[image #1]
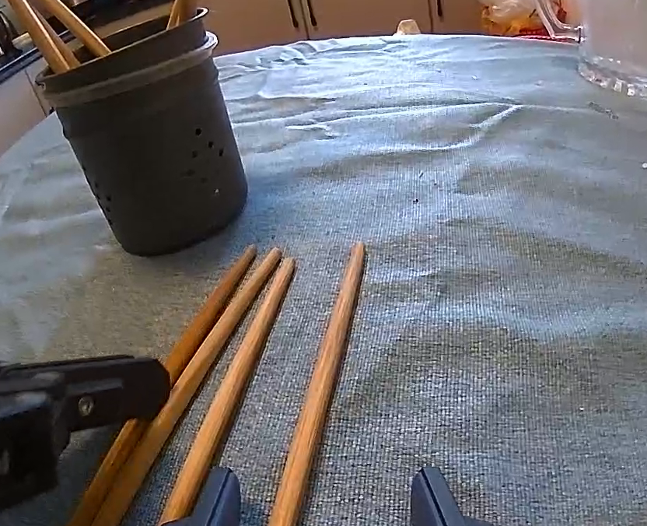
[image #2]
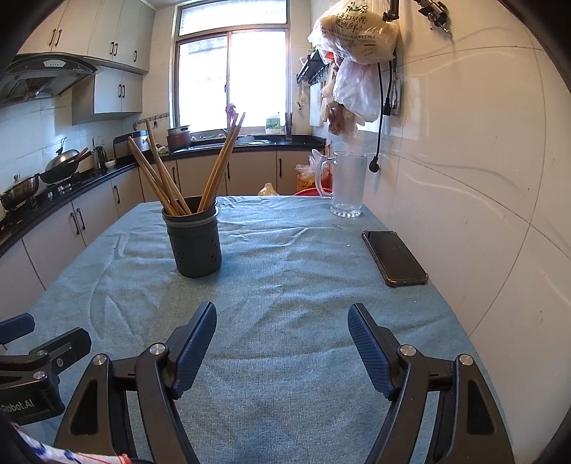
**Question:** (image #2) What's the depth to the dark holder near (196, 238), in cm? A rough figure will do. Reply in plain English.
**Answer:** 28cm from the camera.

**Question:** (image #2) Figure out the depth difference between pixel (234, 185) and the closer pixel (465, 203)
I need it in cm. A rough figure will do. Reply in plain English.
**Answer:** Pixel (234, 185) is 120cm farther back.

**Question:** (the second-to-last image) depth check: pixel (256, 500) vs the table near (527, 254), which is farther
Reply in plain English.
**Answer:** The table near (527, 254) is farther.

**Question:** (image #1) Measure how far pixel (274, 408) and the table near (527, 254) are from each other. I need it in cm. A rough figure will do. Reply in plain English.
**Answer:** Best guess: 12cm.

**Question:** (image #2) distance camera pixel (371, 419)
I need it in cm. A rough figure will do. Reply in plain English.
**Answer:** I'd estimate 13cm.

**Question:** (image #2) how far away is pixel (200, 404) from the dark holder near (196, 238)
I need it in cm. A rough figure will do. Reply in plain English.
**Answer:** Roughly 20cm.

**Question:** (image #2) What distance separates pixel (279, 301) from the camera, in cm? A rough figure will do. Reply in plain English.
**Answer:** The camera is 27cm from pixel (279, 301).

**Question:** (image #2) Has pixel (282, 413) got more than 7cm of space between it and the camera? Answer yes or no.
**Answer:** Yes.

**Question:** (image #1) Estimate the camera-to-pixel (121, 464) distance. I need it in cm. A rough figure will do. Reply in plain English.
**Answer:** Estimated at 13cm.

